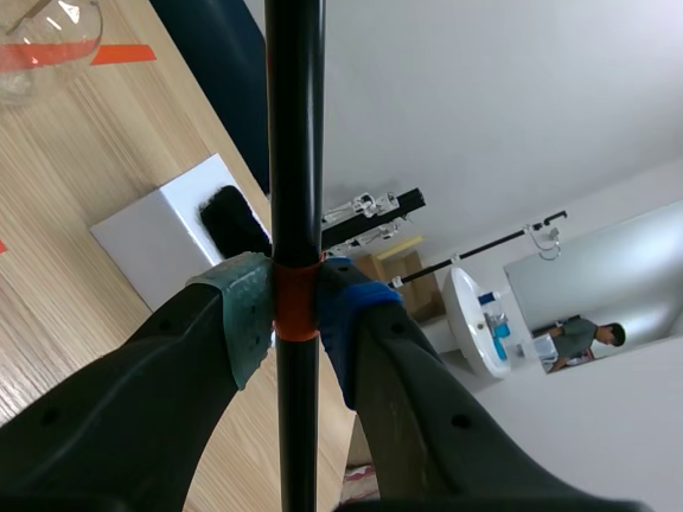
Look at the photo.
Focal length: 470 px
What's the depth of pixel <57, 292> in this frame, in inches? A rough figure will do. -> Somewhere near 12 inches.
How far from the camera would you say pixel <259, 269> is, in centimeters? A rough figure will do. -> It's roughly 12 centimeters from the lens.
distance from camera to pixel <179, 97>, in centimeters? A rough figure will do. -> Pixel <179, 97> sits about 55 centimeters away.
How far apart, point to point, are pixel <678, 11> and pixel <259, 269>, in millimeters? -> About 2015 millimeters.
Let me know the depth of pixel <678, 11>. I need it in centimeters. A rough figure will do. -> Approximately 155 centimeters.
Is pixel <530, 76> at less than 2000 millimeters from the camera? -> yes
